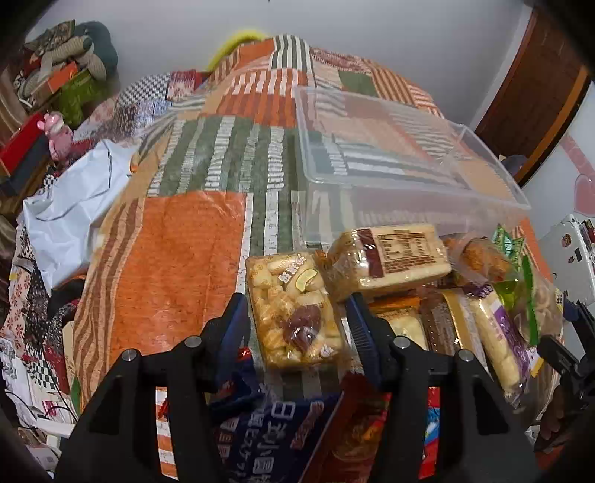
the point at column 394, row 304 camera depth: 140 mm
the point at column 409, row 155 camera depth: 287 mm
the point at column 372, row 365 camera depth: 70 mm
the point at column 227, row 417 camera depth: 73 mm
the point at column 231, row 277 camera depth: 165 mm
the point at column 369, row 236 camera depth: 130 mm
